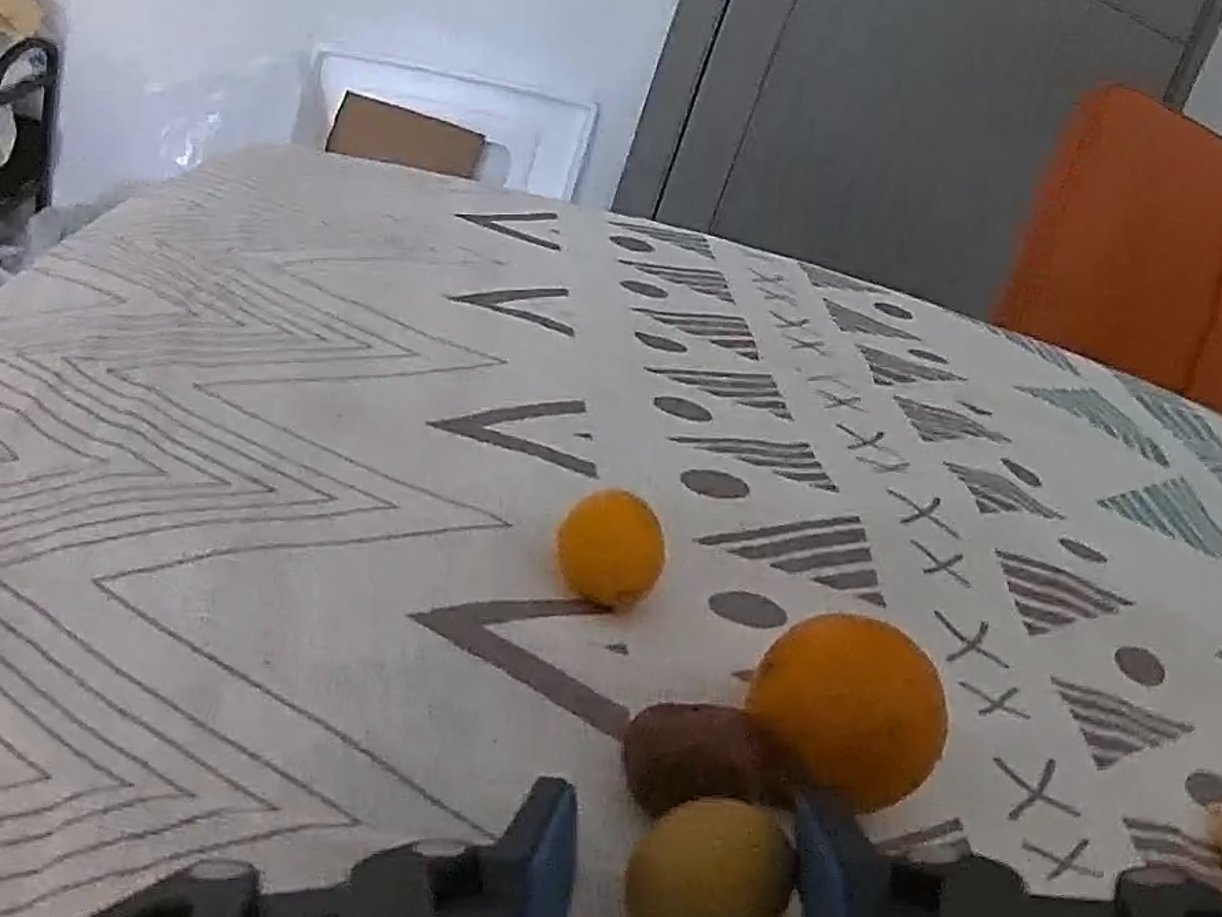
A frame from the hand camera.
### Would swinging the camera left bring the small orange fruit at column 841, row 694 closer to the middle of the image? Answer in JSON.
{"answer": "no"}

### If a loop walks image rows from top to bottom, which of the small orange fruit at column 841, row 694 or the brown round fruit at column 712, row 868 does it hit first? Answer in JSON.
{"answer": "the small orange fruit"}

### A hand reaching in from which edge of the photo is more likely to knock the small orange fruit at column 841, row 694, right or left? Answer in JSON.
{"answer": "right"}

